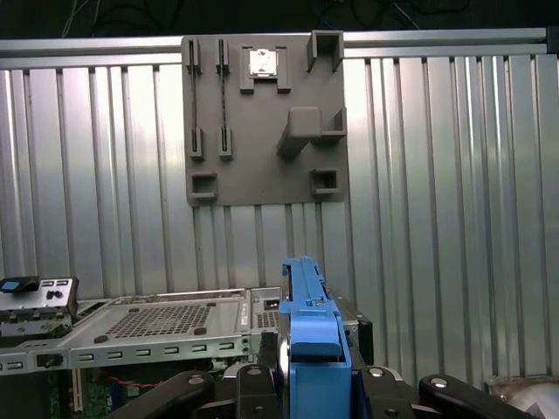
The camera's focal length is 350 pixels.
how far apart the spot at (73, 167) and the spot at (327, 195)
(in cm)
32.7 centimetres
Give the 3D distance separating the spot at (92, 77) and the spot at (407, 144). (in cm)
42.2 centimetres
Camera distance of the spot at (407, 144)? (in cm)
46.6 centimetres
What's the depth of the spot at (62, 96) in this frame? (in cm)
43.5 centimetres
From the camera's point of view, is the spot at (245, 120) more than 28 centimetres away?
yes
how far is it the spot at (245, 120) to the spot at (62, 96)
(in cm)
23.6 centimetres
